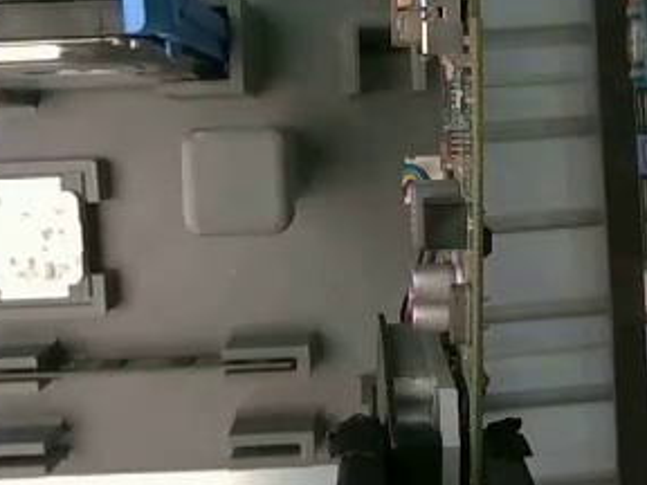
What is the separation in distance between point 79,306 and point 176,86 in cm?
10.3

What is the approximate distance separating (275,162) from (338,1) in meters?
0.155

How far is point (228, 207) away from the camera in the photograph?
23.9 cm

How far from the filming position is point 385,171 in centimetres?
37.7

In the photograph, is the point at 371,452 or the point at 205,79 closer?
the point at 371,452

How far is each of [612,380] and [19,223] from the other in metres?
0.261

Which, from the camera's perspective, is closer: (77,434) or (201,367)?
(201,367)

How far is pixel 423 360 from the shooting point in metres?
0.157

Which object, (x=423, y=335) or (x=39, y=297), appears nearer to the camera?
(x=423, y=335)

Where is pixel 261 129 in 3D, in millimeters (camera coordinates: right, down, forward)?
(-16, -30, 238)

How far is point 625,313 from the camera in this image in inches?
14.47

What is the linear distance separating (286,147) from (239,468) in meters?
0.183

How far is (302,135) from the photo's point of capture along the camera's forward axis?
0.377 m

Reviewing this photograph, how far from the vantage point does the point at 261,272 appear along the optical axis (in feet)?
1.263

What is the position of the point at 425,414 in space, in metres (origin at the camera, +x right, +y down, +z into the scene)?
(0.017, 0.028, 0.146)

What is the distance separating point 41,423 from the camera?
15.64 inches

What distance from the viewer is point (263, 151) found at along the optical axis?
237mm

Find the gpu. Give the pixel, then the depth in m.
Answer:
(457, 225), 0.159 m
